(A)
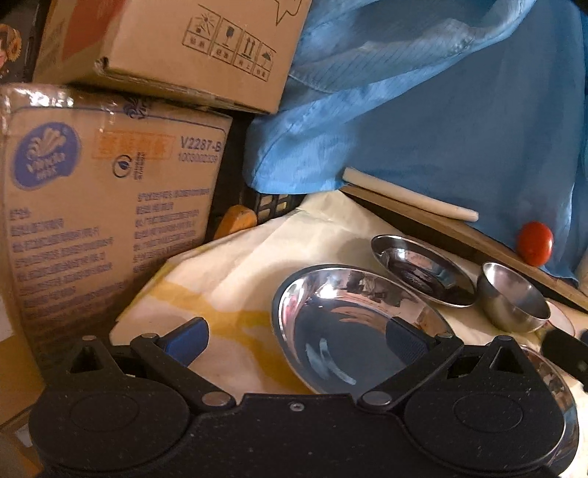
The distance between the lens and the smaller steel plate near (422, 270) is 36 cm.
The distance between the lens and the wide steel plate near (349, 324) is 22 cm.
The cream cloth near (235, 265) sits 22 cm from the camera.
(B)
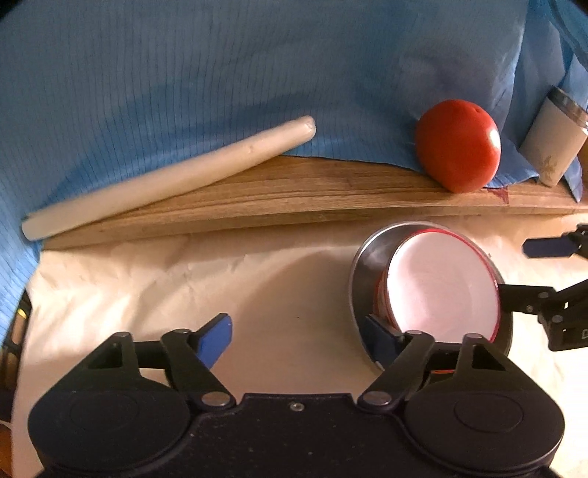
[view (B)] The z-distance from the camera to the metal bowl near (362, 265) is 16 cm.
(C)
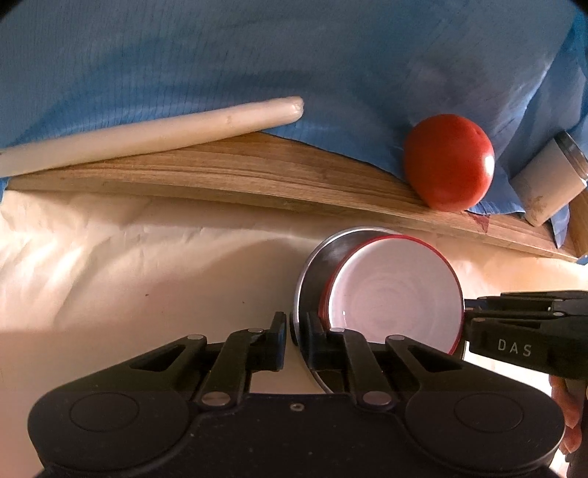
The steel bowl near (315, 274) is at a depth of 15 cm.
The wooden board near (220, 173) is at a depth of 16 cm.
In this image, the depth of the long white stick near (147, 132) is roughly 13 cm.
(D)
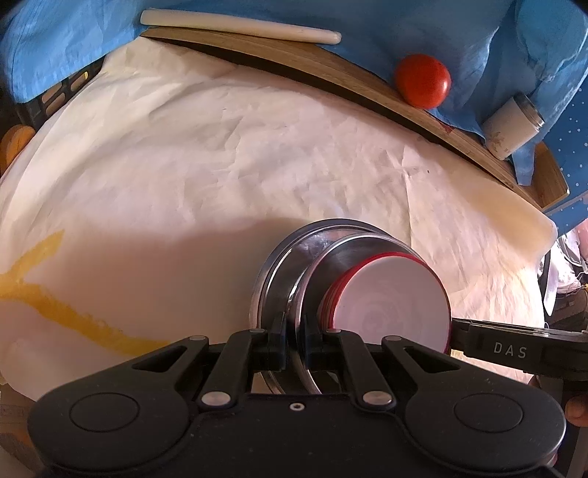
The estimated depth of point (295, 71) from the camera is 28 cm.
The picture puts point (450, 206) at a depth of 33 cm.
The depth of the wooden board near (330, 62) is 26 cm.
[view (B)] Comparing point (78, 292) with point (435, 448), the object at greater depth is point (78, 292).
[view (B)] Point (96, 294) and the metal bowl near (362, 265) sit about 21 cm from each other.
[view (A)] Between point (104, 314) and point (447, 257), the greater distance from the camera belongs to point (447, 257).
